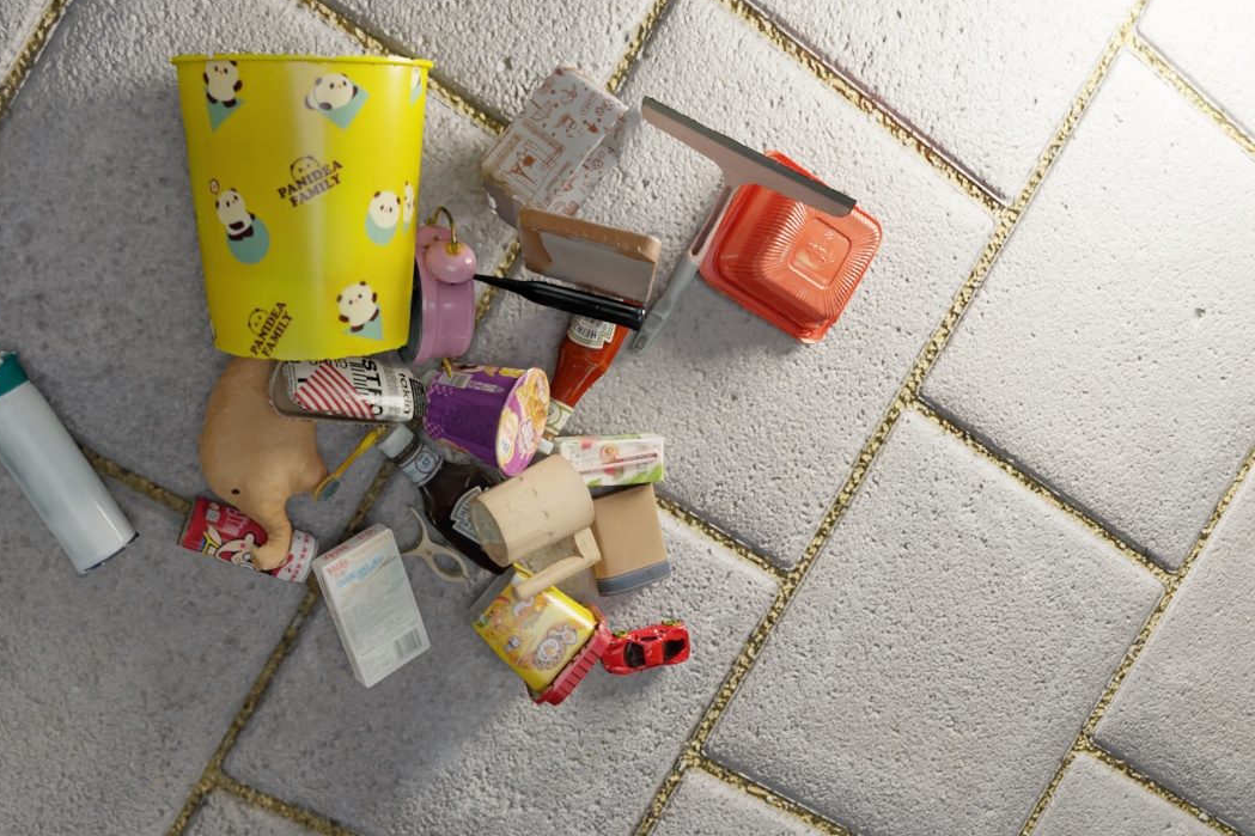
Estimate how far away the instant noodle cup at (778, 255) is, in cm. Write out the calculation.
Edge pixels: (724, 212), (855, 289)
True size parallel to the image plane ≈ 16.6 cm
Size in pixels = √((855 - 724)² + (289 - 212)²) = 152 px
Focal length ≈ 1100 px
Depth = focal length × true size / size in pixels = 1100 × 16.6 / 152 = 120.1 cm
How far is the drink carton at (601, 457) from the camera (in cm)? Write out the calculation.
Edge pixels: (552, 451), (664, 446)
True size parallel to the image plane ≈ 12.2 cm
Size in pixels = √((664 - 552)² + (451 - 446)²) = 112 px
Depth = focal length × true size / size in pixels = 1100 × 12.2 / 112 = 119.8 cm
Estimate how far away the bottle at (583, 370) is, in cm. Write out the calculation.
Edge pixels: (601, 321), (545, 453)
True size parallel to the image plane ≈ 15.2 cm
Size in pixels = √((601 - 545)² + (453 - 321)²) = 143 px
Depth = focal length × true size / size in pixels = 1100 × 15.2 / 143 = 116.9 cm
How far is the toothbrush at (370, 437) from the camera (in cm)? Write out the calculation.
Edge pixels: (423, 391), (323, 501)
True size parallel to the image plane ≈ 15.2 cm
Size in pixels = √((423 - 323)² + (501 - 391)²) = 149 px
Depth = focal length × true size / size in pixels = 1100 × 15.2 / 149 = 112.2 cm
